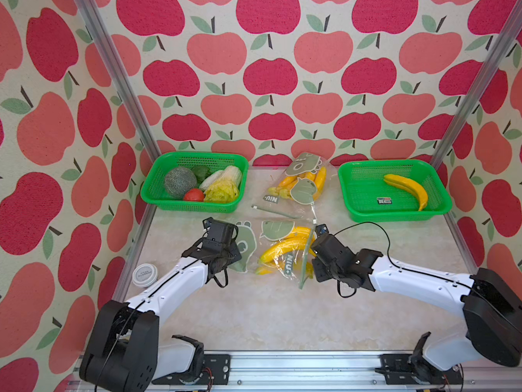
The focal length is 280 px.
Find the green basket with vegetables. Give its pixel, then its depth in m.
(193, 181), 1.080 m
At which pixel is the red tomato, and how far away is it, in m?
(194, 194), 1.058 m
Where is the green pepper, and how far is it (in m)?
(201, 172), 1.150 m
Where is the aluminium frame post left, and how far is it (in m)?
(123, 78), 0.942 m
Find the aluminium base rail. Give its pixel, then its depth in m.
(499, 389), 0.787 m
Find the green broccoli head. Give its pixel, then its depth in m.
(178, 180), 1.048 m
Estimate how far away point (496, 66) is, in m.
0.891
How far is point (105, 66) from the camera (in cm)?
89.2
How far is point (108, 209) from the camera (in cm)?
89.9
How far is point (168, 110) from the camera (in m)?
1.056
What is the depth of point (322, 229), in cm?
78.3
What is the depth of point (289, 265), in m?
0.839
